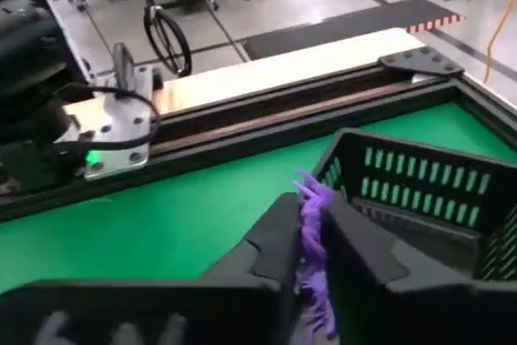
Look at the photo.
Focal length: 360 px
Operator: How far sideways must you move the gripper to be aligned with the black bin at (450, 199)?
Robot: 0.106 m to the right, approximately.
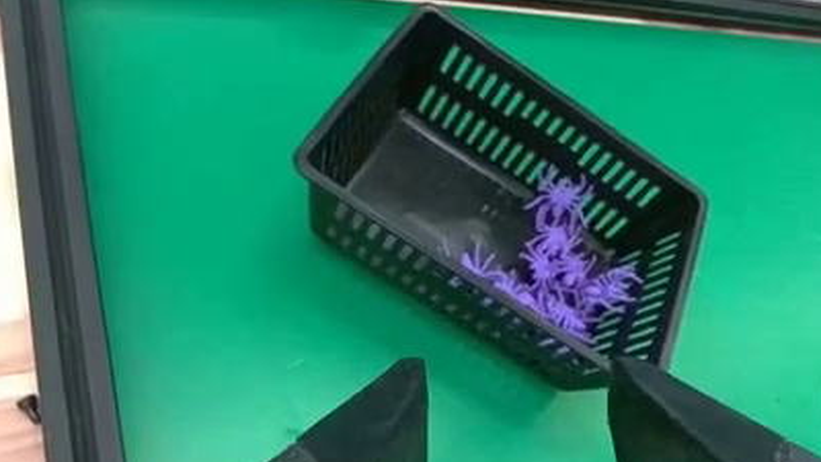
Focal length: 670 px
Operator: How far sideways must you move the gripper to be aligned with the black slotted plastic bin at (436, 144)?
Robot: 0.021 m to the left, approximately.
